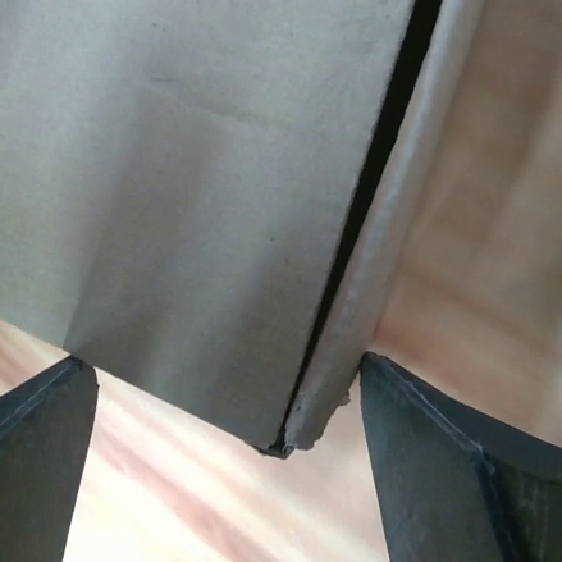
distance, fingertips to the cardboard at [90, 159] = 6.2 centimetres
